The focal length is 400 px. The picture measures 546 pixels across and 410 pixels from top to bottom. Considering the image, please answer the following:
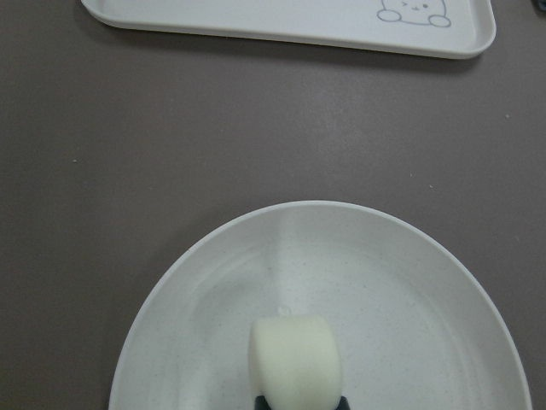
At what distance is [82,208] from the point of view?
0.789 feet

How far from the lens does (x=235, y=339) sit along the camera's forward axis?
0.727 ft

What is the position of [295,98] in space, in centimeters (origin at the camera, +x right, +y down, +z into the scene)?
(1.6, -7.7, 28.3)

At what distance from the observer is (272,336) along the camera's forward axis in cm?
14.6

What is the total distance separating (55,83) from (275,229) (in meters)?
0.180

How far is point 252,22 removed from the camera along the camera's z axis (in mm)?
299

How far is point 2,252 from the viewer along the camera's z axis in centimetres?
22.7

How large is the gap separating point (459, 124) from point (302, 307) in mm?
179

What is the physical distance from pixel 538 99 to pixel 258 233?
250 mm

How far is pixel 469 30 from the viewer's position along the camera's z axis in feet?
1.050

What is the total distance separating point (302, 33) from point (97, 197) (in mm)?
185

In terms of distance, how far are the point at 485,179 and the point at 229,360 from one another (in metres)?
0.210

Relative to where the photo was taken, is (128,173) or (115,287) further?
(128,173)

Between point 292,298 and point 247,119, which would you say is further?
point 247,119

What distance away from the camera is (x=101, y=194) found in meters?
0.245

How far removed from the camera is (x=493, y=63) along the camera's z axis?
314 mm

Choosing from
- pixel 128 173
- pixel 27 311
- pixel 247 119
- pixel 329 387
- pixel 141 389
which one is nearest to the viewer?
pixel 329 387

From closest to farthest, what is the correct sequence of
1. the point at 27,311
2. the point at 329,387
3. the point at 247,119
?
the point at 329,387, the point at 27,311, the point at 247,119

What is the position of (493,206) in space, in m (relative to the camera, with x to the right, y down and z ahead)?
(0.151, -0.001, 0.272)

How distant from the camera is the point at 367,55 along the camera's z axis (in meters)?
0.302

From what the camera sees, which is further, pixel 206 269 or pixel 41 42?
pixel 41 42

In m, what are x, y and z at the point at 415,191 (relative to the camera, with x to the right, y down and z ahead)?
(0.096, -0.011, 0.269)

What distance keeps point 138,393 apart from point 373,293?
13.9cm
